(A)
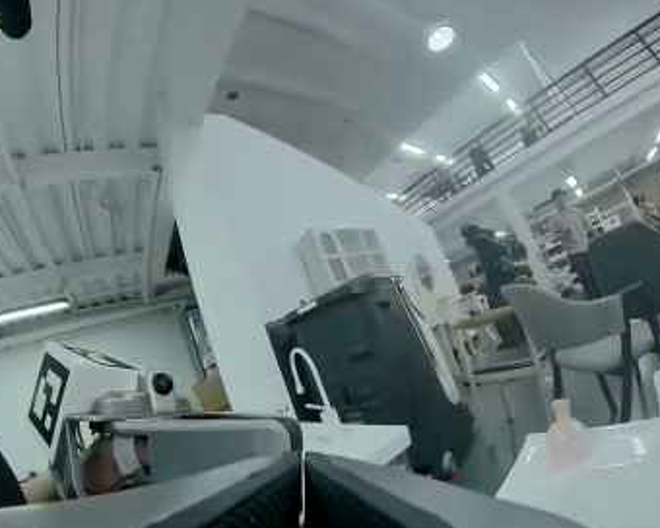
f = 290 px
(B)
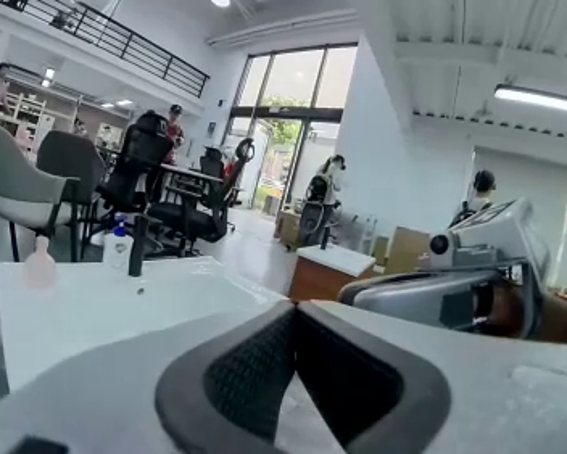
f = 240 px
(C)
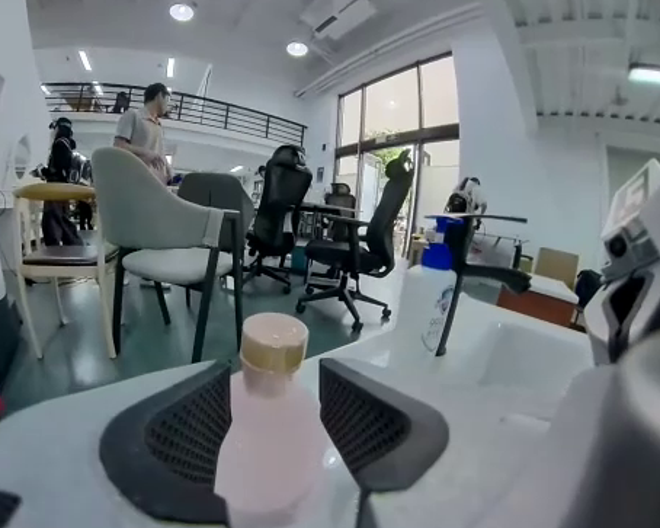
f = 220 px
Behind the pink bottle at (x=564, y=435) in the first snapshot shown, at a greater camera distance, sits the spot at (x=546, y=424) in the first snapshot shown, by eighty-four centimetres.
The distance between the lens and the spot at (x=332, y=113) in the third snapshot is five hundred ninety centimetres.
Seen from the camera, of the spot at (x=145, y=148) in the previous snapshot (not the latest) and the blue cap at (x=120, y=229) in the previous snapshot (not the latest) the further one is the spot at (x=145, y=148) in the previous snapshot (not the latest).
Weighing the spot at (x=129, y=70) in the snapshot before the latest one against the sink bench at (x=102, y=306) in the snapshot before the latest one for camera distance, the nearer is the sink bench at (x=102, y=306) in the snapshot before the latest one.
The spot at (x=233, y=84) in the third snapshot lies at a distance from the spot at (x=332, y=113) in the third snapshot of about three hundred five centimetres.
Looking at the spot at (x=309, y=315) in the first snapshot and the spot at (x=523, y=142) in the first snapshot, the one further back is the spot at (x=523, y=142) in the first snapshot.
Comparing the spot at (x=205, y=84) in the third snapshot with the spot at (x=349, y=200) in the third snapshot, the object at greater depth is the spot at (x=205, y=84) in the third snapshot.
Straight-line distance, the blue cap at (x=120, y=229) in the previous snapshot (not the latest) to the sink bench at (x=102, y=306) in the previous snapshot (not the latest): twenty centimetres.
